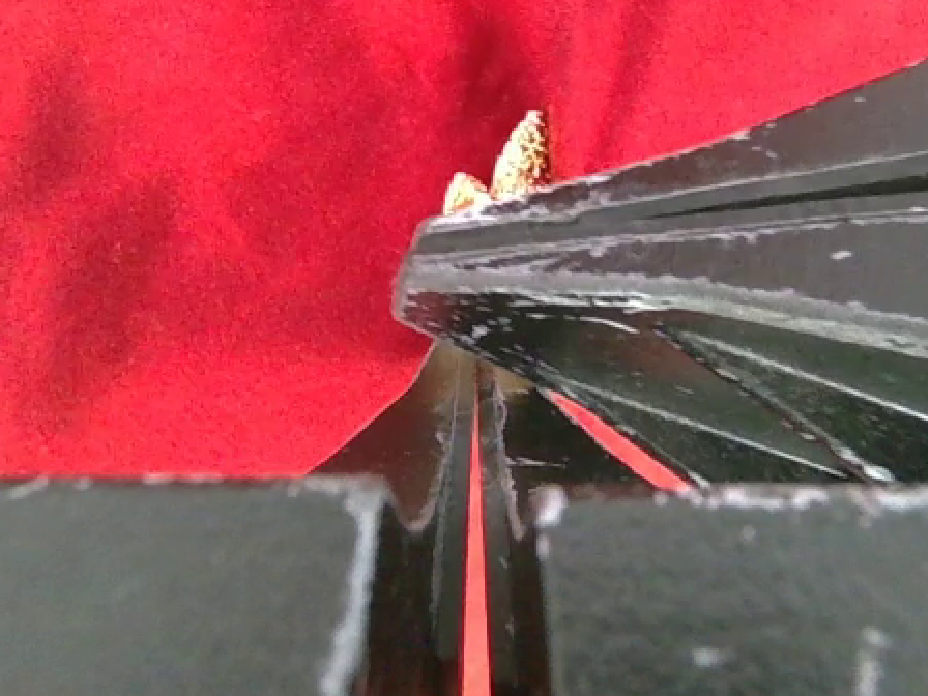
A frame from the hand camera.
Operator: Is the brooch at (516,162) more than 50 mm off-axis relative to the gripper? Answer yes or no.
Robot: No
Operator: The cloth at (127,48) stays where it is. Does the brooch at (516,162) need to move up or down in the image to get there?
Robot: Up
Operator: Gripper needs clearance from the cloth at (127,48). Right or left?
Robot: Right
